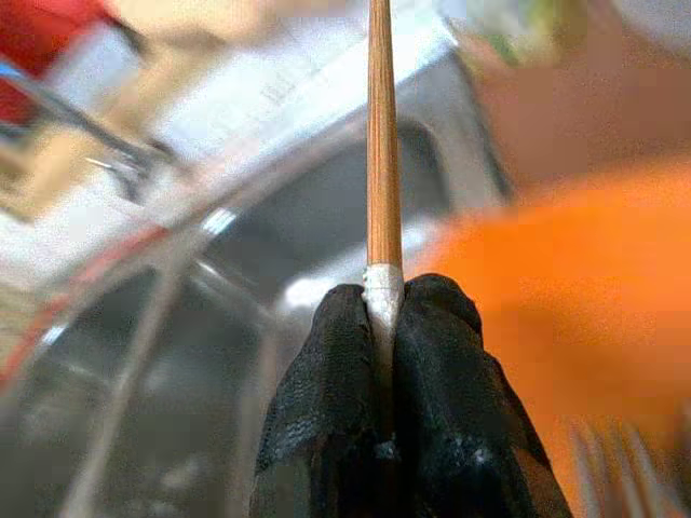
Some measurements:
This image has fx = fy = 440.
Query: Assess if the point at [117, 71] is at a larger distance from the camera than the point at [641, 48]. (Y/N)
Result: Y
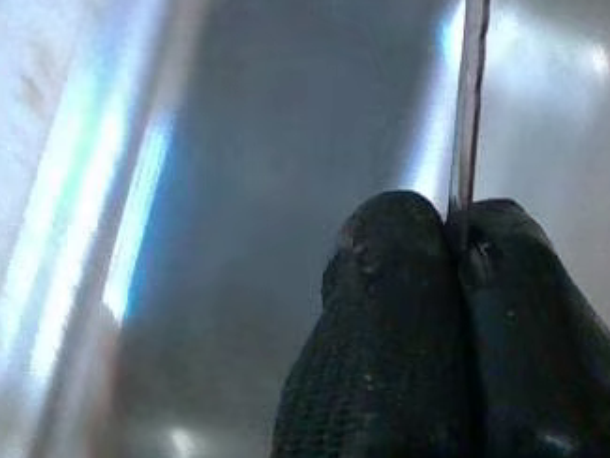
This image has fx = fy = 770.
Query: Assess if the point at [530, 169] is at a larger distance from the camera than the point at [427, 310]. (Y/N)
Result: Y
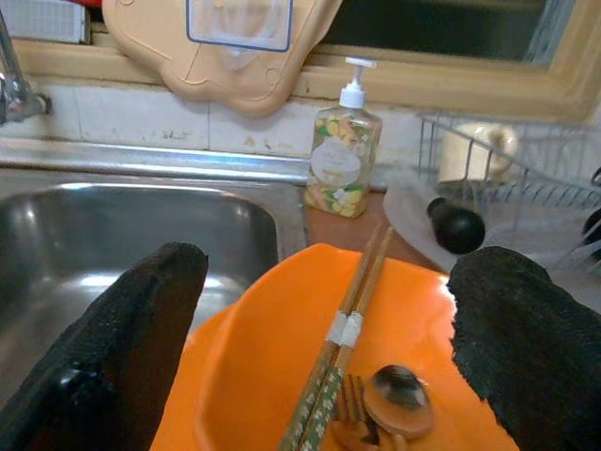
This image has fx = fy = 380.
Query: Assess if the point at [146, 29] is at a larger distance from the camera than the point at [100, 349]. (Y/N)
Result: Y
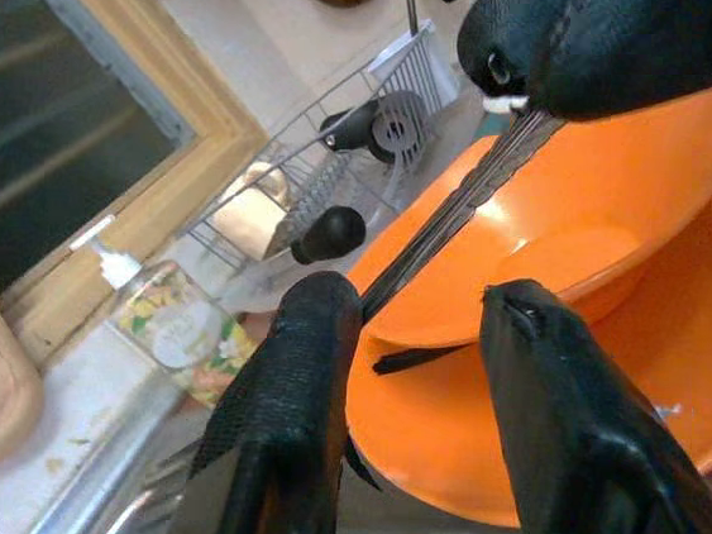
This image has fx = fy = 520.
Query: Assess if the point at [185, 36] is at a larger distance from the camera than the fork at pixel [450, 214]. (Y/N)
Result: Y
